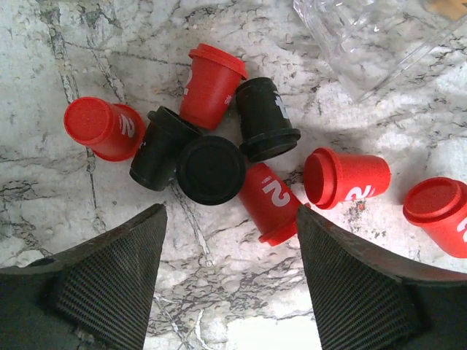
What is the position of the black pod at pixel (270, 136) expressed in the camera frame? Axes: x forward, y left, z up. Answer in cm.
(15.4, -2.0, 2.1)
What would the camera-frame (x forward, y left, z up) coordinates of the red coffee capsule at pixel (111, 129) be, in cm, if you shifted the origin to the gripper's fingertips?
(-0.4, 5.6, 4.2)
